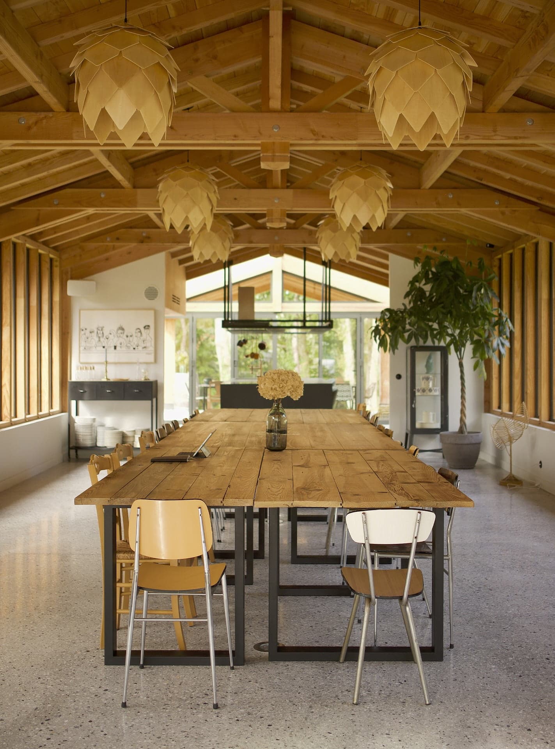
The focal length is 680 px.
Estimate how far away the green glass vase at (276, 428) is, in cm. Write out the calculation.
Endpoints: (277, 399), (275, 451)
Real span ≈ 33.8 cm
Apparent span = √((277 - 275)² + (451 - 399)²) = 52 px
Depth = focal length · real span / apparent span = 680 · 33.8 / 52 = 442.0 cm
